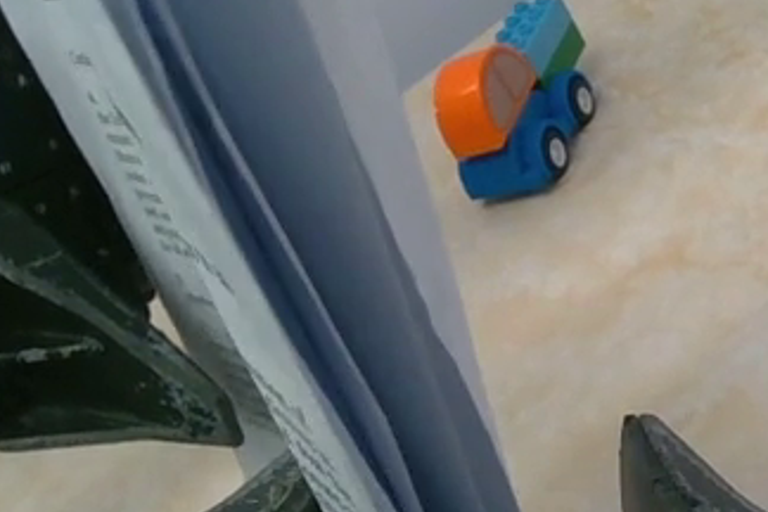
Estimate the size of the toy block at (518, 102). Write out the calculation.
Physical span: about 8.3 cm
Opposite edges: (495, 42), (551, 185)
Span in the image = sqrt((551 - 495)^2 + (185 - 42)^2) = 154 px
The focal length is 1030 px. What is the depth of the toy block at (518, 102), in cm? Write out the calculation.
Distance from the camera = focal length * physical span / span in the image = 1030 * 8.3 / 154 = 55.5 cm
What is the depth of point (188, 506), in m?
0.515
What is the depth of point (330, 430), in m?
0.093
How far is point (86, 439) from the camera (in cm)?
23.3
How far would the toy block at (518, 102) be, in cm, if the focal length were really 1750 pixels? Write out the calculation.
Distance from the camera = focal length * physical span / span in the image = 1750 * 8.3 / 154 = 94.3 cm
